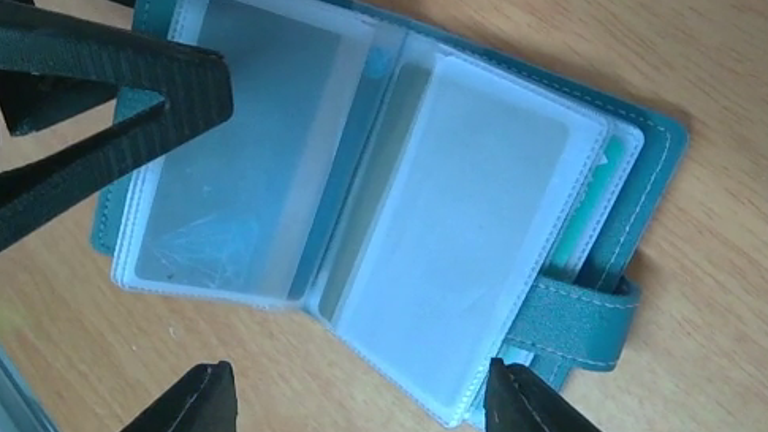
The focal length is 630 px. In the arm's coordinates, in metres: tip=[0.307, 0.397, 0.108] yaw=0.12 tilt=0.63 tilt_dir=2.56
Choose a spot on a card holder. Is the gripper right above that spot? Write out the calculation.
Card holder: pixel (556, 323)
Going straight down, the gripper lands at: (504, 289)
Gap right in the image ≈ 0.013 m
Gap up in the image ≈ -0.008 m
Image right, in the arm's axes = (cos(yaw), sin(yaw)) = (cos(0.12), sin(0.12)) = (0.993, 0.120)
Image up, in the arm's axes = (-sin(yaw), cos(yaw)) = (-0.120, 0.993)
Move = gap right × image right + gap up × image up = 0.013 × (0.993, 0.120) + (-0.008) × (-0.120, 0.993) = (0.014, -0.006) m
Goal = tip + move = (0.307, 0.397) + (0.014, -0.006) = (0.321, 0.391) m
Distance to move = √(0.014² + (-0.006)²) = 0.015 m
Lined up (within 0.02 m)? 0.015 < 0.02, so yes
